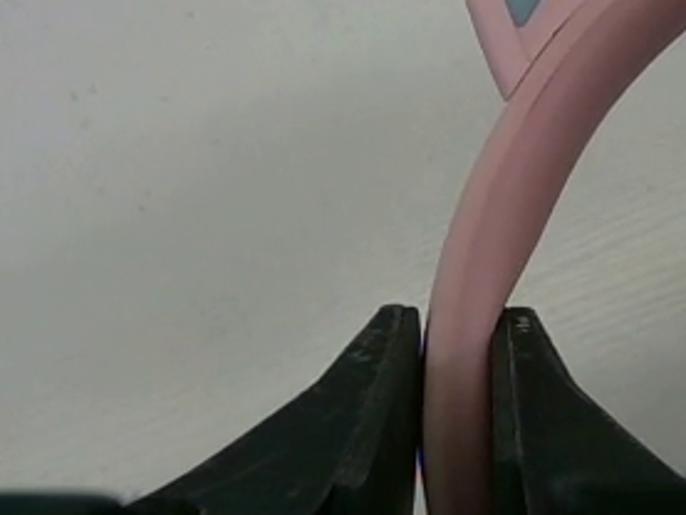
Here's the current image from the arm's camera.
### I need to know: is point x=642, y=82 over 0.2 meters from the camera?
Yes

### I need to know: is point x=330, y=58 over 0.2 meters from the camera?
Yes

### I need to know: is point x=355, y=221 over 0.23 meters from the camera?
Yes

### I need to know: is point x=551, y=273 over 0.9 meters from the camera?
No

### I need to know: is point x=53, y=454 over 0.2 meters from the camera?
Yes

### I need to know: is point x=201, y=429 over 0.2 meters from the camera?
Yes

